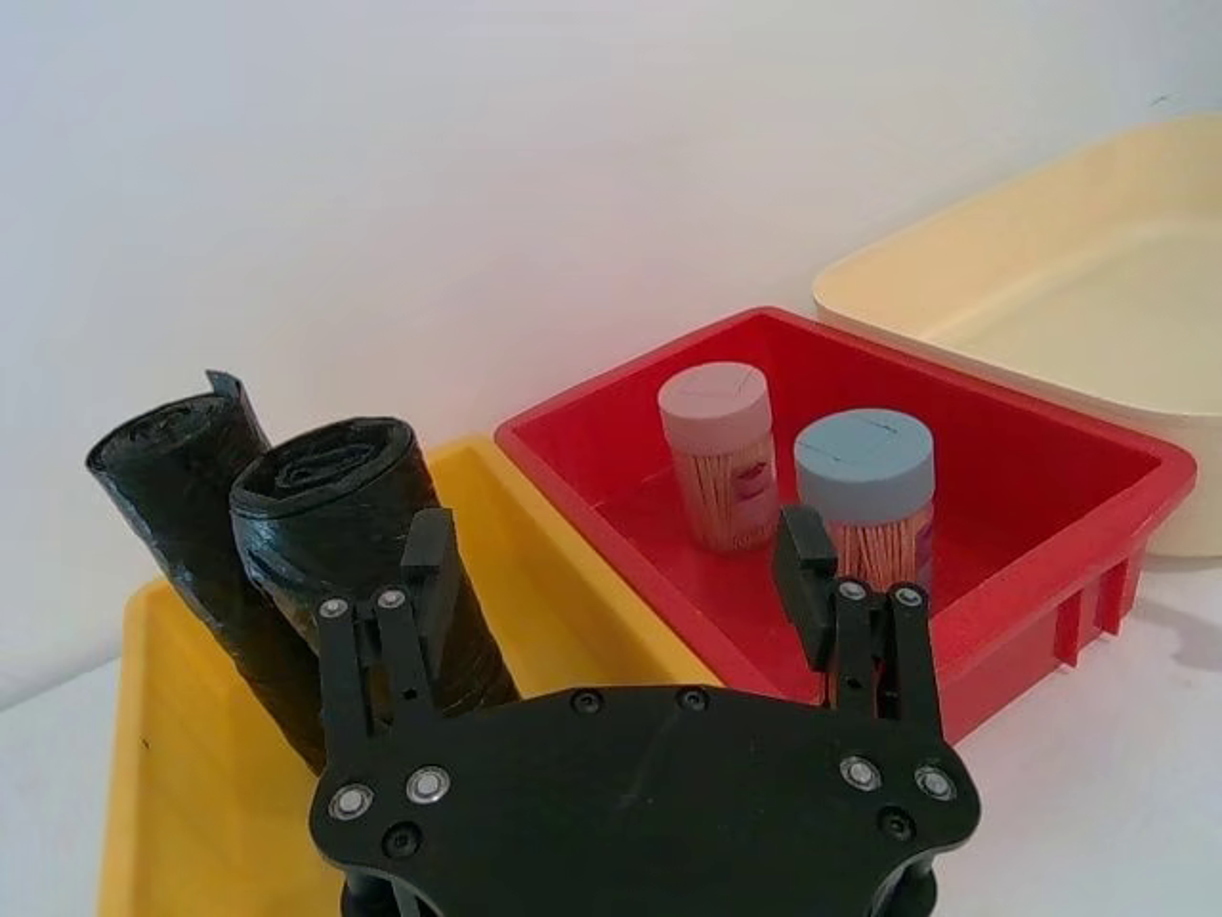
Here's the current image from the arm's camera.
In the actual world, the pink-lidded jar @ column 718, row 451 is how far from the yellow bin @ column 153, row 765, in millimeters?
~237 millimeters
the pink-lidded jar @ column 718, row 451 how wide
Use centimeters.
~4.5 centimeters
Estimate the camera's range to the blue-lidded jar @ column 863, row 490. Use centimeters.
~25.6 centimeters
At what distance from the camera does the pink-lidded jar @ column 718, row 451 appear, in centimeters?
~32.6 centimeters
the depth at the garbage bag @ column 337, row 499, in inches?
~6.8 inches
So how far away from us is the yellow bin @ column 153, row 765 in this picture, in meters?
~0.246 meters
